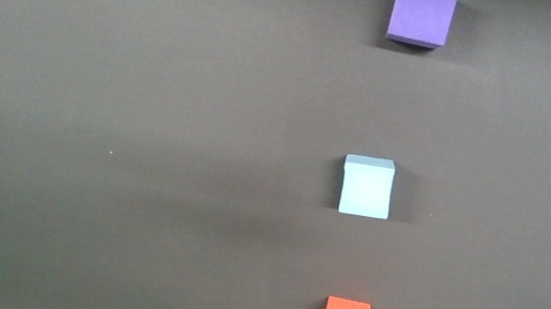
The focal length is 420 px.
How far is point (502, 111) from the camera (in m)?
0.505
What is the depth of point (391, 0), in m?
0.489
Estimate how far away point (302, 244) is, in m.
0.580
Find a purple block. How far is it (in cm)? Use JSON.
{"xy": [425, 5], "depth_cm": 43.4}
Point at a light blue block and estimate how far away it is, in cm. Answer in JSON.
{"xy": [367, 183], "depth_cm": 48.4}
